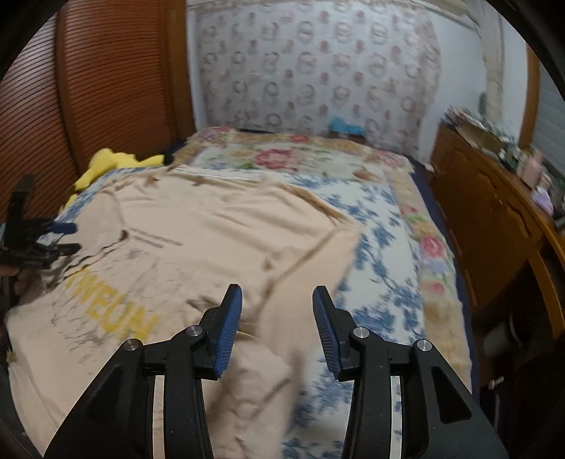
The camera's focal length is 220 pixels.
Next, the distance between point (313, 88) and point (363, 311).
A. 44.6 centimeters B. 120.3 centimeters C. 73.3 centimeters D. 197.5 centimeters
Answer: D
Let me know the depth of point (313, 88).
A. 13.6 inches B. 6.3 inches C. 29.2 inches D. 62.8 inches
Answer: D
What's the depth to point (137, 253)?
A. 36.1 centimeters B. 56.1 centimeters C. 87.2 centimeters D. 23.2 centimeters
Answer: D
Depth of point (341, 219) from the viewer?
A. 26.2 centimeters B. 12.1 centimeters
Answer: A
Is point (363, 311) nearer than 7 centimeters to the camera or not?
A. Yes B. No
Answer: B
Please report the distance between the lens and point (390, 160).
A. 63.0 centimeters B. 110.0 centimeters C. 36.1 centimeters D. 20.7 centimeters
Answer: B
